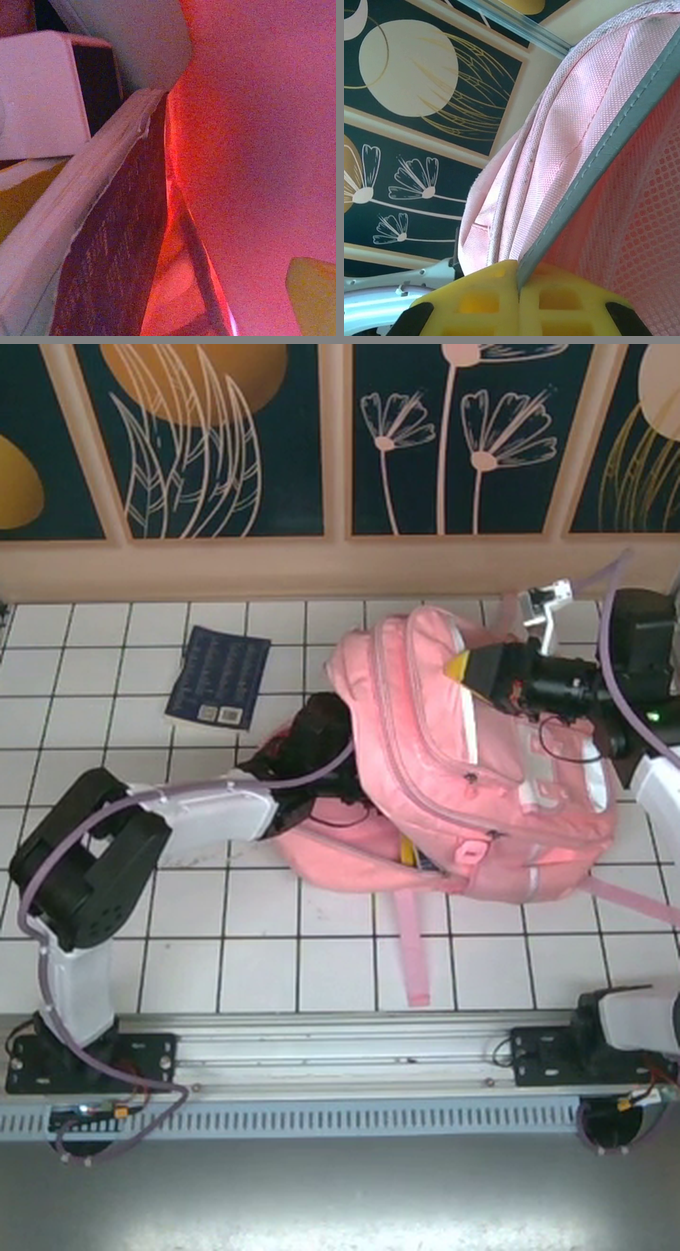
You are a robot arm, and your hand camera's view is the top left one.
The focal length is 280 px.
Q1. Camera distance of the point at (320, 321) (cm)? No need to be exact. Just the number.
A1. 8

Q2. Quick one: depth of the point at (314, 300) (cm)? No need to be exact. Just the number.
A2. 8

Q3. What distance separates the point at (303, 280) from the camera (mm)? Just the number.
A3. 86

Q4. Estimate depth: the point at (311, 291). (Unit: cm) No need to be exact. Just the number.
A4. 8

